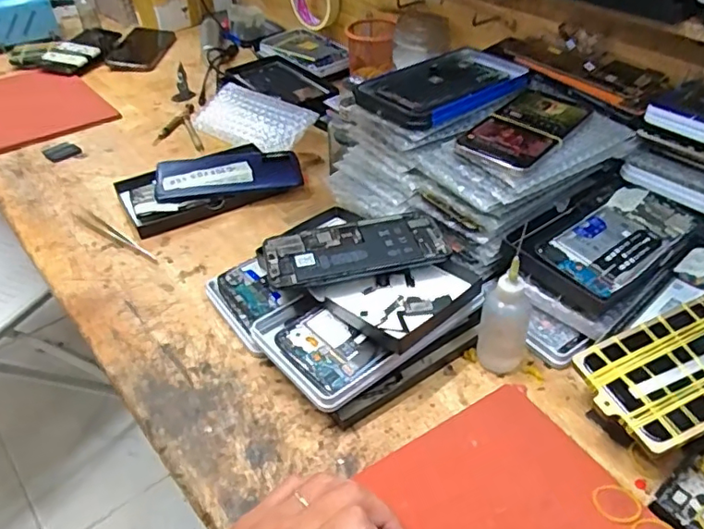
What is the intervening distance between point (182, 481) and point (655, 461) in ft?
1.092

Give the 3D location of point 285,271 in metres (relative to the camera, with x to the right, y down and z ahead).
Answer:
(-0.056, 0.006, 0.470)

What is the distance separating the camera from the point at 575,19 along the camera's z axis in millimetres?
609

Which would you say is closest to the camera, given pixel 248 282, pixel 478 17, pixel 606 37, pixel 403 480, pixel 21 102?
pixel 403 480

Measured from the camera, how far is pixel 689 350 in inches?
15.79

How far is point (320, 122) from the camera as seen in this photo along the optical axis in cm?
73.8

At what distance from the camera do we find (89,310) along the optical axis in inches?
19.72

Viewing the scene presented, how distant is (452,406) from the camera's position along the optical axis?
16.99 inches

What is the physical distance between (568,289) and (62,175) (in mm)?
587

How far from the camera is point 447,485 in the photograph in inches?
14.81

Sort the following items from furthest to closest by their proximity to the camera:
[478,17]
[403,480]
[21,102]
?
1. [21,102]
2. [478,17]
3. [403,480]

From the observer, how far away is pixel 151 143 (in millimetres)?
736

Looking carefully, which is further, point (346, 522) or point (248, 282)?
point (248, 282)

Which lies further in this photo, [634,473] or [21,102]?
[21,102]

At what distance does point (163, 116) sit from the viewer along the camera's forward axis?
0.802 metres

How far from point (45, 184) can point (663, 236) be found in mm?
661

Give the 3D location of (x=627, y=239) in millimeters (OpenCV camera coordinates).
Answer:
(237, -21, 480)

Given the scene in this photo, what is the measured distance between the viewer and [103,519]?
1.057m

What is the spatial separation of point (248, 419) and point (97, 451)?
2.990ft

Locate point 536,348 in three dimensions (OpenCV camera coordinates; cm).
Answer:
(15.2, 6.9, 46.0)

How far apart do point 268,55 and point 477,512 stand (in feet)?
2.573

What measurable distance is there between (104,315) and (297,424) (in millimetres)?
208

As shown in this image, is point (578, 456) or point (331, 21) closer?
point (578, 456)
